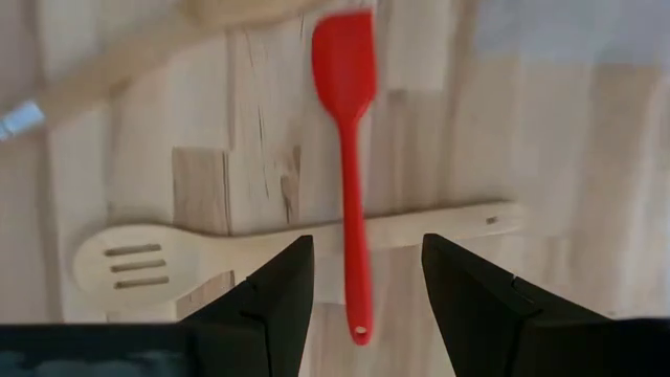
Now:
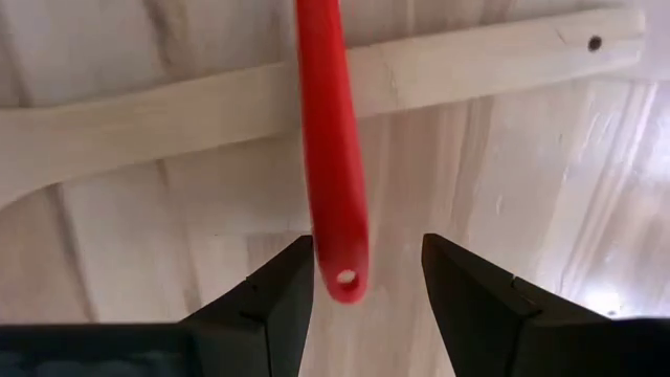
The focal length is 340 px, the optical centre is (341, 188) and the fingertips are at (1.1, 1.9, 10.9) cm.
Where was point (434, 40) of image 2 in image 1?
[409, 217]
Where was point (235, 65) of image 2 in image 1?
[316, 221]
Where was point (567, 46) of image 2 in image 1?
[475, 221]
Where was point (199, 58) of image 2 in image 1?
[302, 219]
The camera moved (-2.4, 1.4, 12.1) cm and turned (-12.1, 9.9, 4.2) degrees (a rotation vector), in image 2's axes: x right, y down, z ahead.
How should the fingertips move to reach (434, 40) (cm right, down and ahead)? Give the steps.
In image 1: (409, 217)
Lens distortion: small
With the camera's turn undone = (409, 217) rotated by (12.1, -9.9, -4.2) degrees = (349, 142)
Disparity in y = 142 - 40 = 102 px
Pixels from centre = 142 - 188 = -46 px
Depth = (focal length × move down - pixels from centre × move ahead) / disparity = (340 × 1.4 - (-46) × 12.1) / 102 = (476 - (-556.6)) / 102 = 1032.6 / 102 = 10.1 cm
Right of the camera = (x - centre x) × depth / focal length = (434 - 341) × 10.1 / 340 = 2.8 cm
Down from the camera = (y - centre y) × depth / focal length = (40 - 188) × 10.1 / 340 = -4.4 cm
From the fingertips = (right, down, depth) - fingertips = (2.8, -4.4, 10.1) - (1.1, 1.9, 10.9) = (1.7, -6.3, -0.8) cm
If I closed now, would that point be between the fingertips? no
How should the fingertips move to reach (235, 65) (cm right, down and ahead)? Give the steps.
In image 1: (316, 221)
Lens distortion: small
With the camera's turn undone = (316, 221) rotated by (12.1, -9.9, -4.2) degrees = (255, 153)
Disparity in y = 153 - 65 = 88 px
Pixels from centre = 153 - 188 = -35 px
Depth = (focal length × move down - pixels from centre × move ahead) / disparity = (340 × 1.4 - (-35) × 12.1) / 88 = (476 - (-423.5)) / 88 = 899.5 / 88 = 10.2 cm
Right of the camera = (x - centre x) × depth / focal length = (235 - 341) × 10.2 / 340 = -3.2 cm
Down from the camera = (y - centre y) × depth / focal length = (65 - 188) × 10.2 / 340 = -3.7 cm
From the fingertips = (right, down, depth) - fingertips = (-3.2, -3.7, 10.2) - (1.1, 1.9, 10.9) = (-4.3, -5.6, -0.7) cm
If I closed now, would that point be between the fingertips? no
